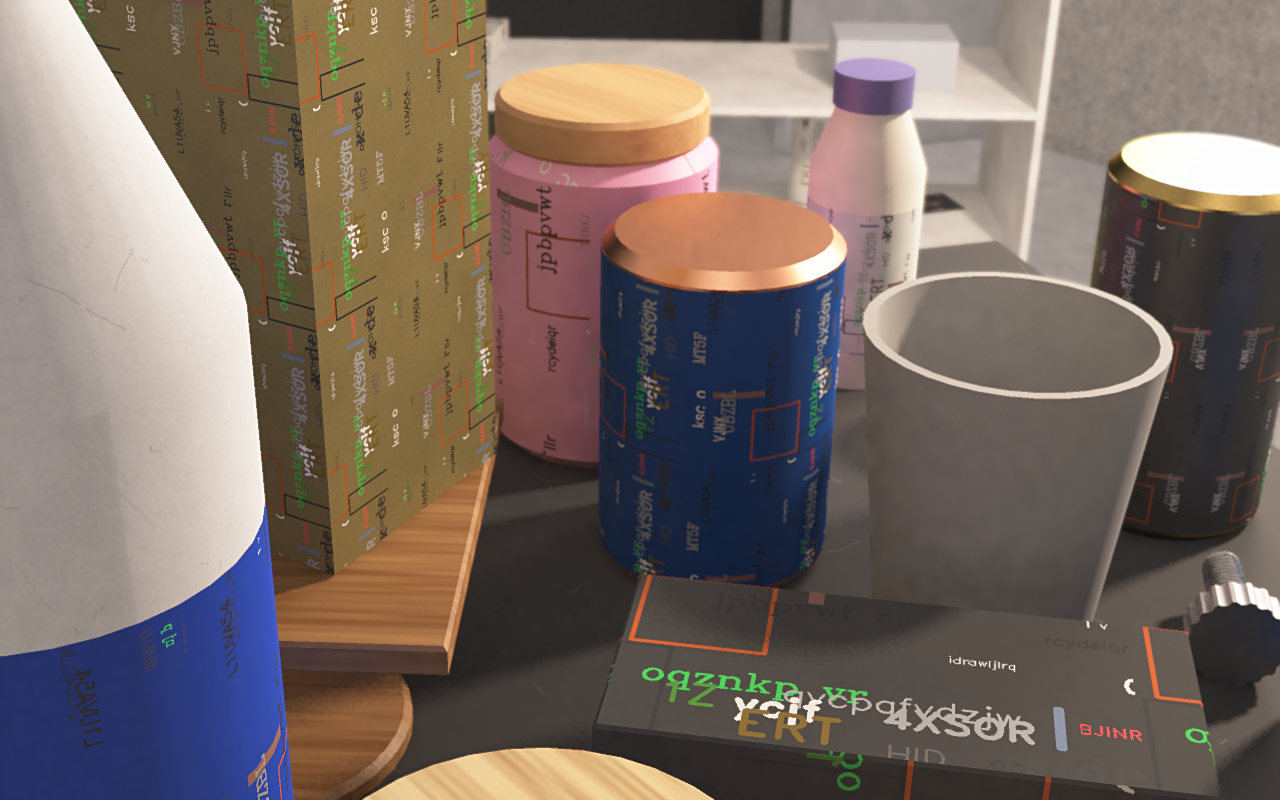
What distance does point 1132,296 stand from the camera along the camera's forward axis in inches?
21.30

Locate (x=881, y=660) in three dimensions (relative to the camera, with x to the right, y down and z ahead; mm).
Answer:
(55, 59, 389)

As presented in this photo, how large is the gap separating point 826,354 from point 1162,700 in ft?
0.549

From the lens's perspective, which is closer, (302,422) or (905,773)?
(905,773)

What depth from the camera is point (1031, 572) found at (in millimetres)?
441

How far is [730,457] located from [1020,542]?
0.337ft

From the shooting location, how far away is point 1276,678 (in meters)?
0.503

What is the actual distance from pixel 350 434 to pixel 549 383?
0.198 m

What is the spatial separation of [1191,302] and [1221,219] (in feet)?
0.092

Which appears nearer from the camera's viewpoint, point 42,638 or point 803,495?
point 42,638

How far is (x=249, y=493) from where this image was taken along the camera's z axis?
0.899ft

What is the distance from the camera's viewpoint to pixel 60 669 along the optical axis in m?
0.252

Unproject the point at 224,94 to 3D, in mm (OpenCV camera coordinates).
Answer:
(-88, -64, 362)

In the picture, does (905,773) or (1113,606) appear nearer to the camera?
(905,773)

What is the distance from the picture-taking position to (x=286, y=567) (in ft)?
1.341

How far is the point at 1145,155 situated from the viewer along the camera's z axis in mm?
548

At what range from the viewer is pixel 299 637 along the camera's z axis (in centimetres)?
38.3

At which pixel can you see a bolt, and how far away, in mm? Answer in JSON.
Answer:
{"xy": [1233, 625], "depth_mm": 491}
